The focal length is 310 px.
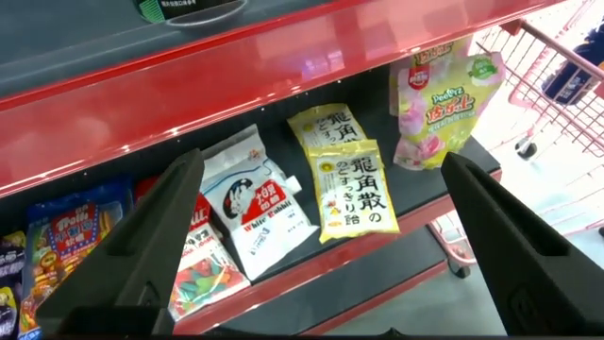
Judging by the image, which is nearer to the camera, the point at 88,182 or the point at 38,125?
the point at 38,125

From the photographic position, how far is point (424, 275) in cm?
89.2

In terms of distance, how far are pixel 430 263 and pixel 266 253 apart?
0.60m

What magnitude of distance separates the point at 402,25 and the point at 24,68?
7.63 inches

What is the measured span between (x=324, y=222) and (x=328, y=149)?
15.1 centimetres

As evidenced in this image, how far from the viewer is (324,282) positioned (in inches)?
34.50

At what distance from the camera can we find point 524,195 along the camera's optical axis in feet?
3.62

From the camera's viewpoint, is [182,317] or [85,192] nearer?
[182,317]

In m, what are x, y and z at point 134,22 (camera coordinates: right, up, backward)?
(-0.085, 0.077, -0.157)

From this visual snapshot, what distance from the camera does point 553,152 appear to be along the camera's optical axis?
1184mm

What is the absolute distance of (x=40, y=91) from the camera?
0.448 ft

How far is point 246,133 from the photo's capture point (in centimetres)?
61.9

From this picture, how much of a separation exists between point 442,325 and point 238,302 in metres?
0.69

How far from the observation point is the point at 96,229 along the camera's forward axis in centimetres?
52.2

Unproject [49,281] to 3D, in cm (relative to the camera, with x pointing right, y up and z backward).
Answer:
(-39.3, -16.7, -48.3)

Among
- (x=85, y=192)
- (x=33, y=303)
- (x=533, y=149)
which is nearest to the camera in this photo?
(x=33, y=303)

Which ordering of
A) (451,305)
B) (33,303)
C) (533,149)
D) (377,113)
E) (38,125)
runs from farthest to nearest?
1. (533,149)
2. (451,305)
3. (377,113)
4. (33,303)
5. (38,125)

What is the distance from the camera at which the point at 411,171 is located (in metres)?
0.60

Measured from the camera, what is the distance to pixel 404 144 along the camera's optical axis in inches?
21.97

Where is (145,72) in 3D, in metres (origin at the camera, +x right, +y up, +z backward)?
(-0.073, 0.048, -0.146)

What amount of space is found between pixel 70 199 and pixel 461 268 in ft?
3.26

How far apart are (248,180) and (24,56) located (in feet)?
1.32

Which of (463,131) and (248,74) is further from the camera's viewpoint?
(463,131)
